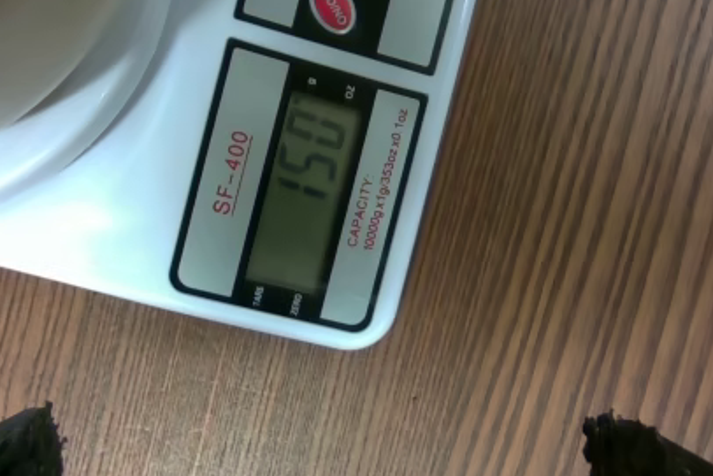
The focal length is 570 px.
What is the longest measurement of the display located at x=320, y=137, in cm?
5.1
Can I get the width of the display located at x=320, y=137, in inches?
0.8
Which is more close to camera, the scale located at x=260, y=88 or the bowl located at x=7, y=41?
bowl
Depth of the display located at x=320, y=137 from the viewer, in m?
0.153
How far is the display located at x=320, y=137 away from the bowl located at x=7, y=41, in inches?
3.3
